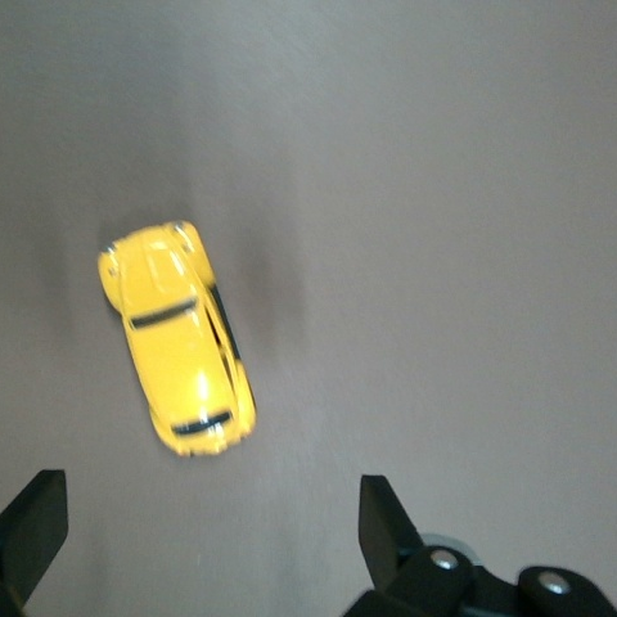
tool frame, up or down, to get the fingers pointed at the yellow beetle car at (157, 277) up
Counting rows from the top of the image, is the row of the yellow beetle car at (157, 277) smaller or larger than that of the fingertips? smaller
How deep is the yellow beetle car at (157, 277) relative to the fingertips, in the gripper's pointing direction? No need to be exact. 2 inches
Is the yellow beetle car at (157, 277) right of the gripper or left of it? left
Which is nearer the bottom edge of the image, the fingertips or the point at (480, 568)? the point at (480, 568)
